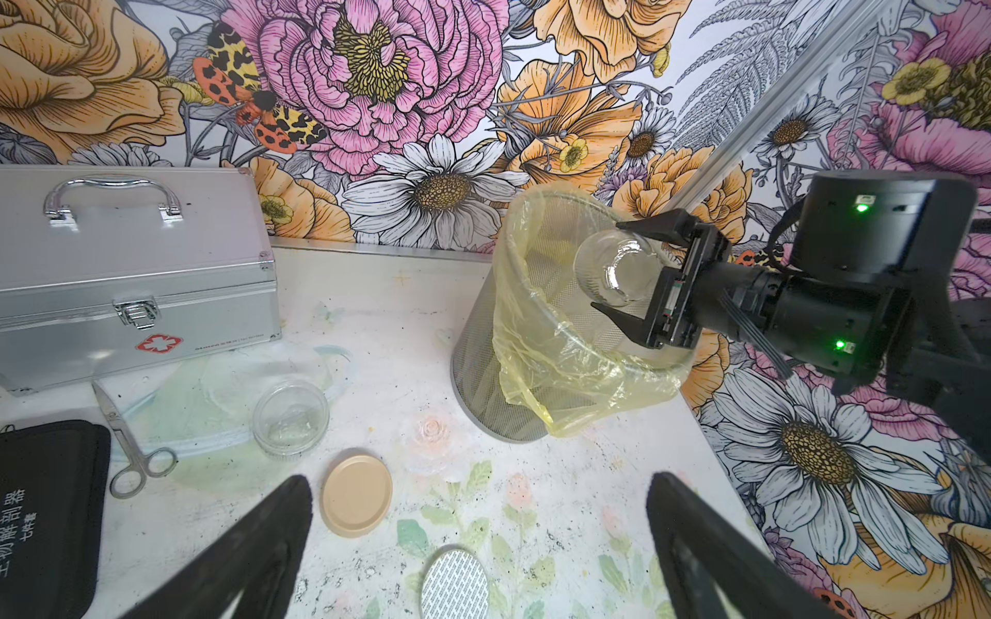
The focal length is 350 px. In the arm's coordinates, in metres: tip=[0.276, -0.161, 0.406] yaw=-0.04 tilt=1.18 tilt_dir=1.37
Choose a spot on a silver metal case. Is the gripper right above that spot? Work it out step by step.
Silver metal case: pixel (134, 267)
Going straight down, the gripper lands at: (355, 574)
Offset right in the image ≈ -0.264 m
Offset up in the image ≈ 0.211 m
Image right, in the arm's axes = (cos(yaw), sin(yaw)) = (cos(-0.04), sin(-0.04)) = (0.999, -0.040)
Image up, in the arm's axes = (-sin(yaw), cos(yaw)) = (0.040, 0.999)
Move = offset right × image right + offset up × image up = -0.264 × (0.999, -0.040) + 0.211 × (0.040, 0.999) = (-0.255, 0.221) m
Goal = tip + move = (0.276, -0.161) + (-0.255, 0.221) = (0.021, 0.060) m
Distance to move = √((-0.255)² + 0.221²) = 0.337 m
Lined up (within 0.02 m)? 0.337 ≥ 0.02, so no
